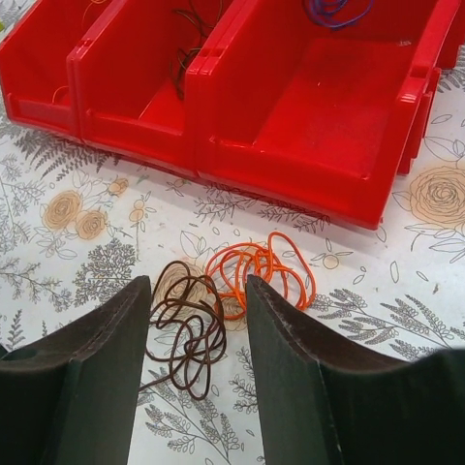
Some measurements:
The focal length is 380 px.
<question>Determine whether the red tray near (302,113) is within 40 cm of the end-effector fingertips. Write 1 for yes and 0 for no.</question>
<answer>1</answer>
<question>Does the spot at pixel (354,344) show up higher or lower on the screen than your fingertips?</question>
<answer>lower</answer>
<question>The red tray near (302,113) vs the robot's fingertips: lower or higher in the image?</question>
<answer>higher</answer>
